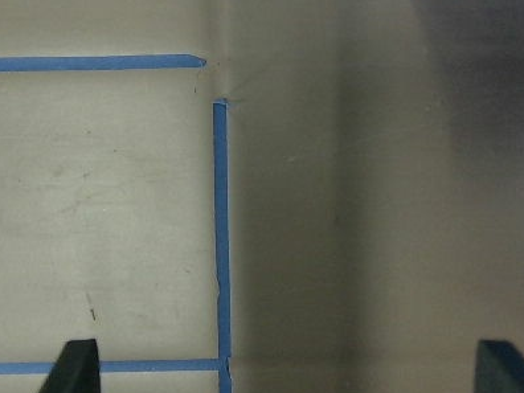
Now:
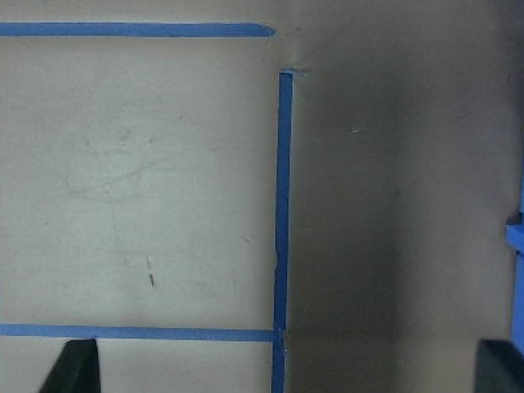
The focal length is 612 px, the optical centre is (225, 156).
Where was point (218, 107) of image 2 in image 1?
[152, 140]
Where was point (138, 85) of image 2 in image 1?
[68, 119]
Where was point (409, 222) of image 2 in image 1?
[350, 248]
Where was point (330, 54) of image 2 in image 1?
[263, 83]
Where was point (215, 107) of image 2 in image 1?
[148, 140]
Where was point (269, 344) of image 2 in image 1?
[215, 373]
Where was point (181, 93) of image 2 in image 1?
[114, 126]
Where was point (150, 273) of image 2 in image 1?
[90, 307]
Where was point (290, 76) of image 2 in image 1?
[224, 106]
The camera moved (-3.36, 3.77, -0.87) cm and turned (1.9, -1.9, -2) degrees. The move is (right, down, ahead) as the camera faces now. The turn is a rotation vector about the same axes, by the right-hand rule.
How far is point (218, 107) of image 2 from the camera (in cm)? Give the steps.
Match in image 1: (152, 140)
Lens distortion: small
With the camera's turn undone = (152, 140) rotated by (-1.9, 1.9, 2) degrees = (173, 158)
Parallax in y = 158 − 107 = 51 px
Pixels from centre = 158 − 156 = 2 px
Depth = (focal length × move down − pixels from centre × move ahead) ÷ parallax = (612 × 3.77 − 2 × (-0.87)) ÷ 51 = (2307.24 − (-1.74)) ÷ 51 = 2308.98 ÷ 51 = 45.3 cm
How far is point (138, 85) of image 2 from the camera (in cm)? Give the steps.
Match in image 1: (68, 119)
Lens distortion: small
With the camera's turn undone = (68, 119) rotated by (-1.9, 1.9, 2) degrees = (91, 134)
Parallax in y = 134 − 85 = 49 px
Pixels from centre = 134 − 156 = -22 px
Depth = (focal length × move down − pixels from centre × move ahead) ÷ parallax = (612 × 3.77 − (-22) × (-0.87)) ÷ 49 = (2307.24 − 19.14) ÷ 49 = 2288.1 ÷ 49 = 46.7 cm
